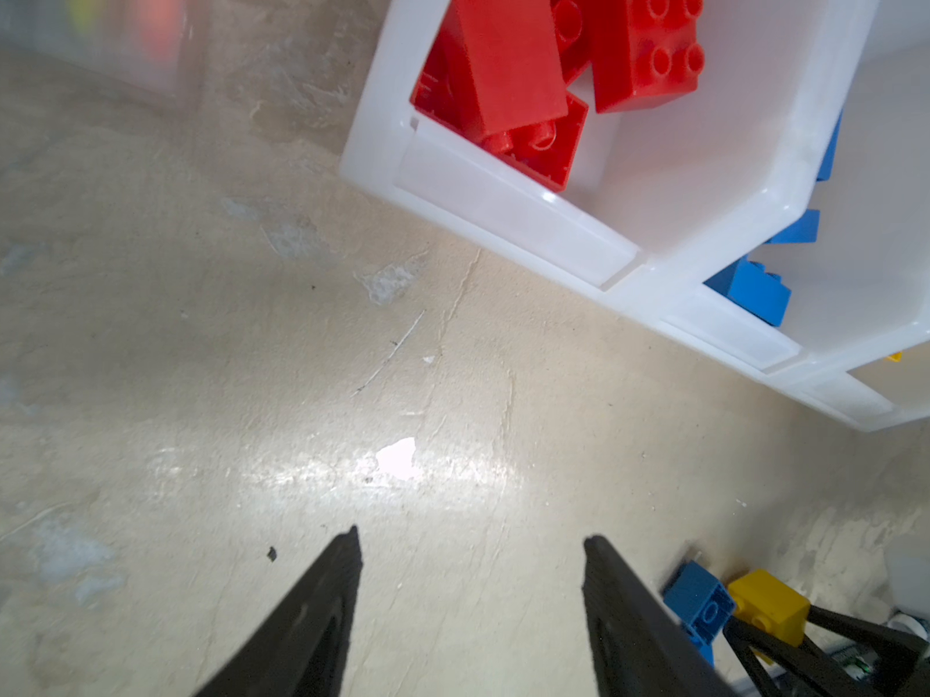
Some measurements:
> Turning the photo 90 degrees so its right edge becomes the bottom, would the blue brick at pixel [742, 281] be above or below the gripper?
Below
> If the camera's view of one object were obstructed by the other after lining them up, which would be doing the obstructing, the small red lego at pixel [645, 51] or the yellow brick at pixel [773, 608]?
The small red lego
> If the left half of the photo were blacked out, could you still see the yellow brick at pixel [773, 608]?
Yes
